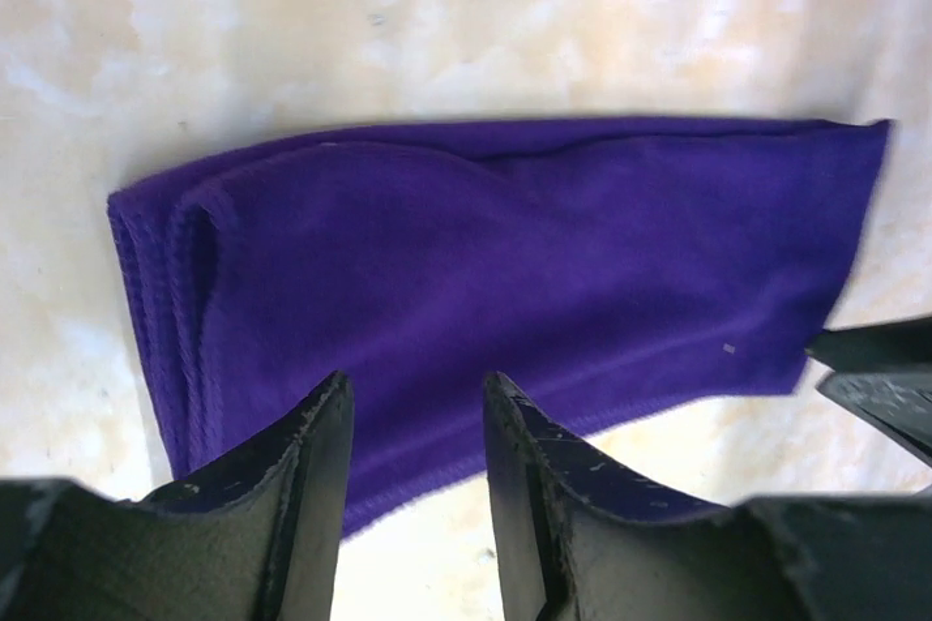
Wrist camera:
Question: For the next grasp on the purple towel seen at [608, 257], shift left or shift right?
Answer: right

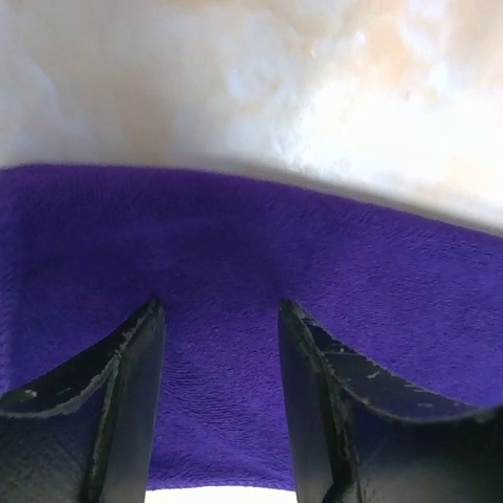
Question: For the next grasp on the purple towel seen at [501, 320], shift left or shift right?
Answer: right

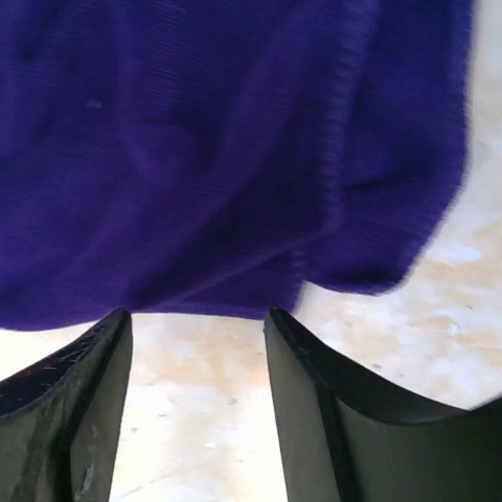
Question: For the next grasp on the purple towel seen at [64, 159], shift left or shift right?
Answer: left

